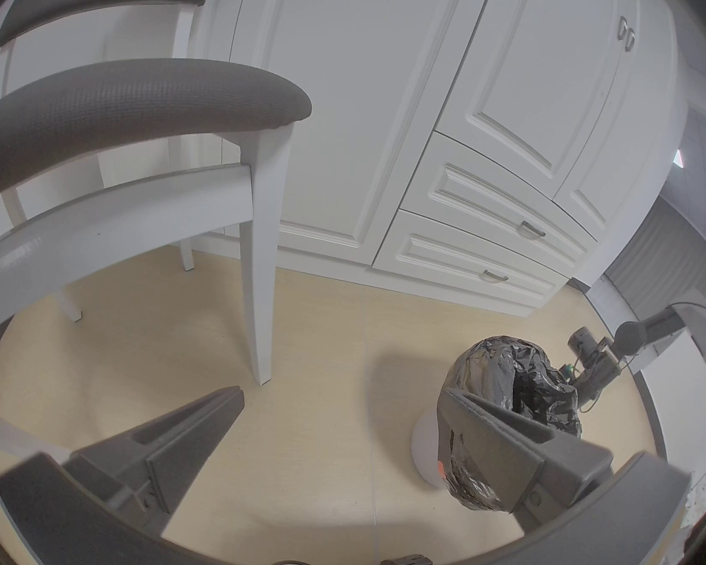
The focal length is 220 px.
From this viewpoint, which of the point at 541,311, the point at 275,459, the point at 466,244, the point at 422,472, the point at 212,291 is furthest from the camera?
the point at 541,311

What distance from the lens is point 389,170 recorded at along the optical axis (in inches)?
16.50

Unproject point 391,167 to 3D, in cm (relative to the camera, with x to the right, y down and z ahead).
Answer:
(8.1, -23.5, 41.5)

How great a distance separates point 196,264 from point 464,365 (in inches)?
25.91

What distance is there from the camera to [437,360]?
1.784 feet

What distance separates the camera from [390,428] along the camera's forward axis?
1.266 ft

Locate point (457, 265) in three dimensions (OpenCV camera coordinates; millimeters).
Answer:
(305, -51, 603)

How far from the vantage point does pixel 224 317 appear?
443 mm

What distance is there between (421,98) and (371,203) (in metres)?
0.238

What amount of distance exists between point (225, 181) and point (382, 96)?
1.199 ft

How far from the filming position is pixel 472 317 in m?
0.717

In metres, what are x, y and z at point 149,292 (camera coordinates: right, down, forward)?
(-0.499, 0.023, 0.409)

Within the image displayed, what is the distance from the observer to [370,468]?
32.1 cm

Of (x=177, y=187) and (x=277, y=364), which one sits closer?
(x=177, y=187)

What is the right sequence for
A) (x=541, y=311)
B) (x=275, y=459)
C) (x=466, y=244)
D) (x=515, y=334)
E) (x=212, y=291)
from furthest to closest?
(x=541, y=311)
(x=515, y=334)
(x=466, y=244)
(x=212, y=291)
(x=275, y=459)

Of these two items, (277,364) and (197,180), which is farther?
(277,364)

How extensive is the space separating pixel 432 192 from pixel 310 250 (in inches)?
12.87

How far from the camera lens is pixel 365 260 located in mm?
583

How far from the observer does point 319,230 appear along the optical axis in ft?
1.699

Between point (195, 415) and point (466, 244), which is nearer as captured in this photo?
point (195, 415)

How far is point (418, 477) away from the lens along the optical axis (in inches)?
12.76

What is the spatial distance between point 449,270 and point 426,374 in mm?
303

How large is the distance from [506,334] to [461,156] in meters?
0.656
